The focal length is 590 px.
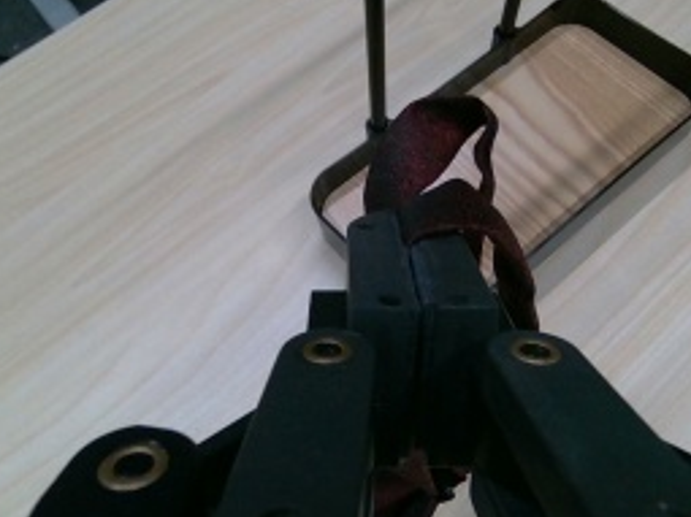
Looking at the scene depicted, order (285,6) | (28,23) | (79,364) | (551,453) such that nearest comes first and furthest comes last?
(551,453) < (79,364) < (285,6) < (28,23)

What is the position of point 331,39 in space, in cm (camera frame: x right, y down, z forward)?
(-0.8, -13.8, 37.0)

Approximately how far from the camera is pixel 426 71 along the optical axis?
1.151ft

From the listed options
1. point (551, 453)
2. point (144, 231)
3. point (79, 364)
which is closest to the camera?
point (551, 453)

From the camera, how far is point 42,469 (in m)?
0.272

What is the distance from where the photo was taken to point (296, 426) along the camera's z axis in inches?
2.49

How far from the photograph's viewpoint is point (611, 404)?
0.065 meters

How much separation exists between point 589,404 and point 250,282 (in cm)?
24.9

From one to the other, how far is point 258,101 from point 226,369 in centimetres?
16.4

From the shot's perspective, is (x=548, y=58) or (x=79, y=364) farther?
(x=548, y=58)

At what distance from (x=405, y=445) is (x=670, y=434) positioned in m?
0.214

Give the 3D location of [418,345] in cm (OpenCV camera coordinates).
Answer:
(1.1, 1.3, 8.8)

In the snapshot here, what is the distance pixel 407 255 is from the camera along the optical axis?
105 mm

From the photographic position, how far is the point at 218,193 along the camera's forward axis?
329 mm

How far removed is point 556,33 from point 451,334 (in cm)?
31.0

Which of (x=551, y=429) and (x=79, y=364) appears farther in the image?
(x=79, y=364)

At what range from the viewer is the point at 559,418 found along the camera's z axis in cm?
6.4

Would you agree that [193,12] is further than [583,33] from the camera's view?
Yes

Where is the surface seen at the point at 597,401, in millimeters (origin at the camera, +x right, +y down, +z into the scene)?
(29, 16, 66)

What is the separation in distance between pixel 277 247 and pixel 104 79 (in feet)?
0.568

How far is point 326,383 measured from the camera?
0.231 feet

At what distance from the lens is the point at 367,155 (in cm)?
30.3

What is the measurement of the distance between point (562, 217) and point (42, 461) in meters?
0.274
